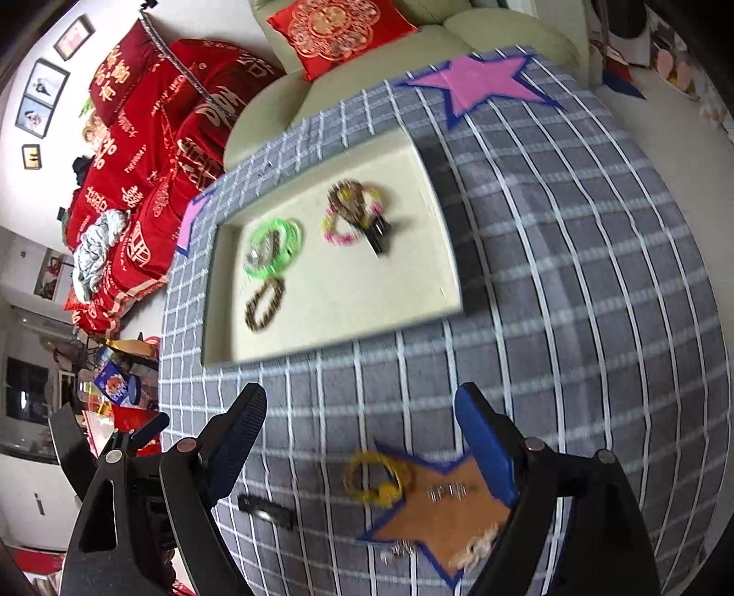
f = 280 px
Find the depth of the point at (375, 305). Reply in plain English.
The camera is separated from the point at (375, 305) by 24.1 cm.

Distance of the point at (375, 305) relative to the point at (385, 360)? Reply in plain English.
The 3D distance between the point at (385, 360) and the point at (375, 305) comes to 4.8 cm.

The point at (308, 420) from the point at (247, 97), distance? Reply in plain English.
The estimated distance from the point at (247, 97) to the point at (308, 420) is 129.5 cm.

